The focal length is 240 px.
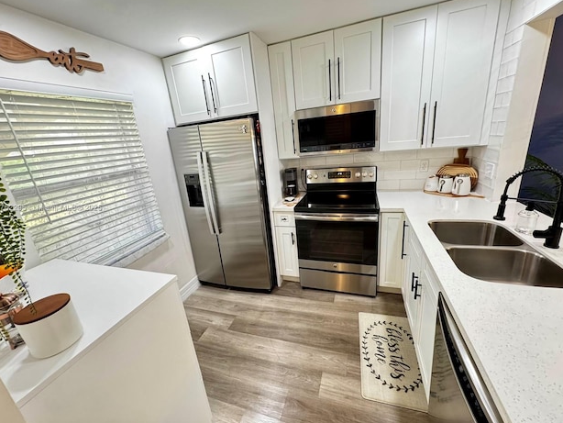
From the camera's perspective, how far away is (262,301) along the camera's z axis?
2.45 m

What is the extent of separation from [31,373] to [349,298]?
223cm

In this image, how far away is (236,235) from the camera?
7.98ft

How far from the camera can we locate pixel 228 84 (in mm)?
2083

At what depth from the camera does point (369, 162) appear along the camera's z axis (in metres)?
2.53

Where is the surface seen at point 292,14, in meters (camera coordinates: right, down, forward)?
(0.08, -1.46, 1.73)

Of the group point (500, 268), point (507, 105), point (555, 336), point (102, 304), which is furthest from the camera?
point (507, 105)

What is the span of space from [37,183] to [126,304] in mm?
1156

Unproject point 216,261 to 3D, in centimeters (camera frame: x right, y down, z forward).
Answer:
(-72, 55, 262)

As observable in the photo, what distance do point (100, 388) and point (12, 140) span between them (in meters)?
1.49

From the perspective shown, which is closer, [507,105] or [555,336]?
[555,336]

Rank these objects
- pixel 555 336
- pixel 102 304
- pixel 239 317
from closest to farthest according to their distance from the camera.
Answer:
pixel 555 336 → pixel 102 304 → pixel 239 317

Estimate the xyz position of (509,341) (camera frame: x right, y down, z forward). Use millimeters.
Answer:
(683, 390, 727)

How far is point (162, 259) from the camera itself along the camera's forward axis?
7.67 ft

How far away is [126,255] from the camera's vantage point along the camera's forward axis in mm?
1940

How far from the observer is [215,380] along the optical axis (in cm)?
170

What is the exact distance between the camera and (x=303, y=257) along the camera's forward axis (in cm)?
242

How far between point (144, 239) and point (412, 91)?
8.79 feet

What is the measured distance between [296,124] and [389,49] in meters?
0.96

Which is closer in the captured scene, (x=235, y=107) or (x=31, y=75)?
(x=31, y=75)

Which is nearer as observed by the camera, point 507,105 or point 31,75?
point 31,75

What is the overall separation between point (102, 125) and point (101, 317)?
156cm

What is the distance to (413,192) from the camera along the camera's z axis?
7.83ft
